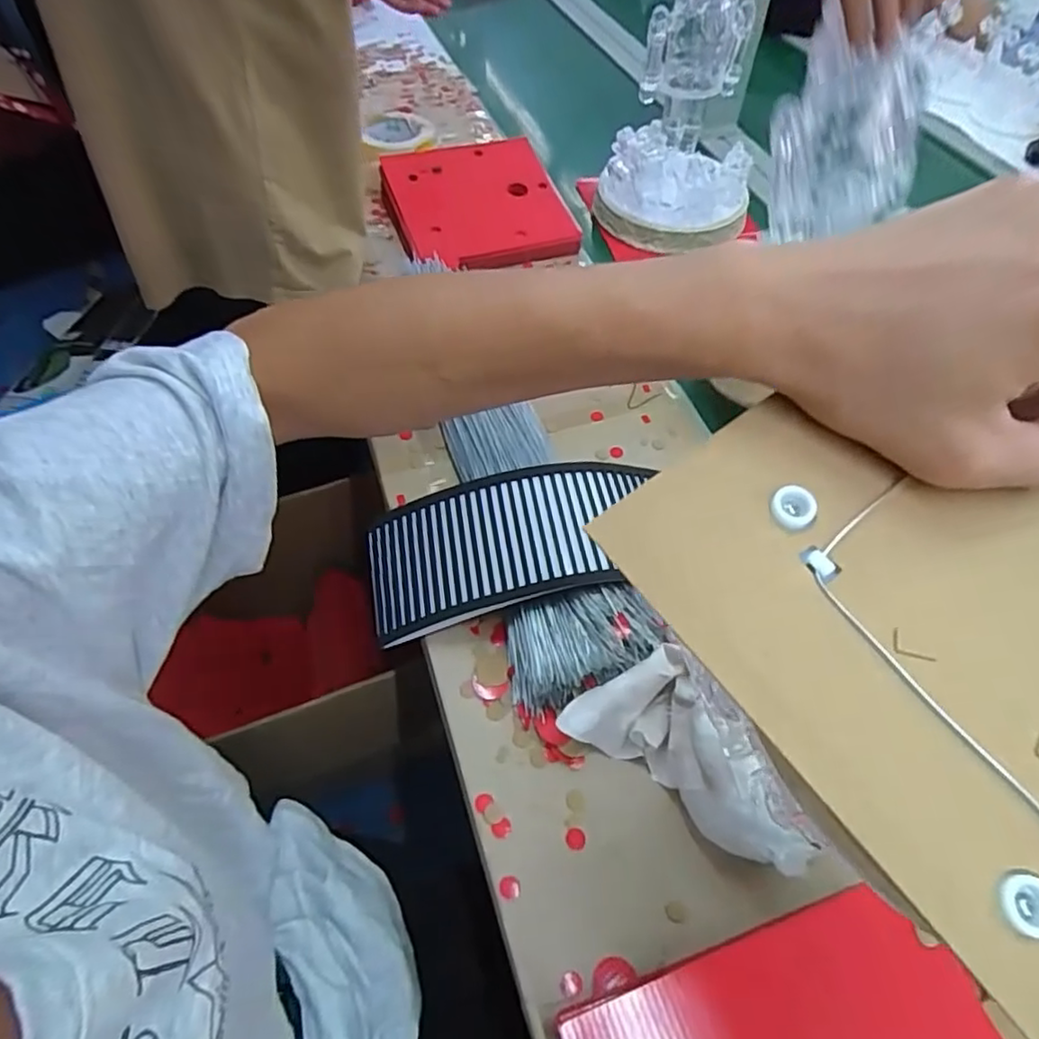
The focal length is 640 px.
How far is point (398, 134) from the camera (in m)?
0.943
